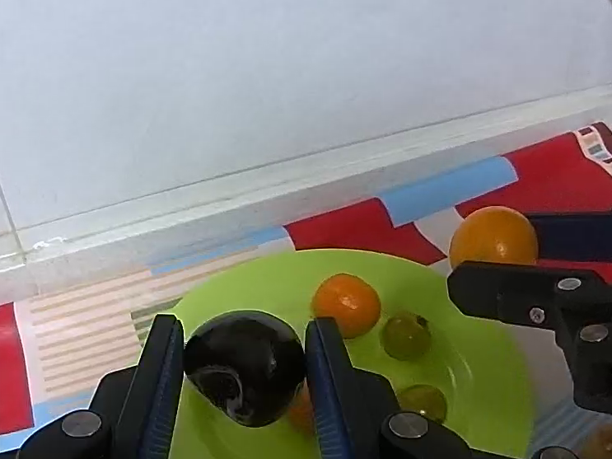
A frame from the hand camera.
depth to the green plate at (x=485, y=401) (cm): 23.5
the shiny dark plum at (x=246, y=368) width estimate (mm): 29
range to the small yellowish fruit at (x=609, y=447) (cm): 18.5
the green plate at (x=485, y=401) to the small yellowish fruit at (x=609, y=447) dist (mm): 77
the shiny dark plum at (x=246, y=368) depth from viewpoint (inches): 4.4
